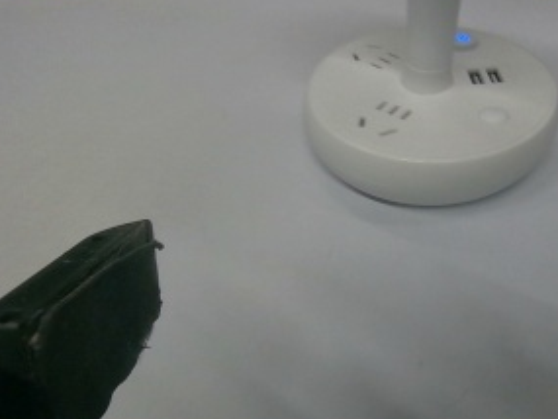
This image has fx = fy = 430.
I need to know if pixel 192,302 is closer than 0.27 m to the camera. Yes.
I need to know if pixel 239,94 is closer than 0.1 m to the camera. No.
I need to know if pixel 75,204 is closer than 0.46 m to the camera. Yes.
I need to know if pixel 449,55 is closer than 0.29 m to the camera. Yes.
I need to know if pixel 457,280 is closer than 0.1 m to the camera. No.
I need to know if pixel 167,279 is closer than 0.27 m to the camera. Yes.
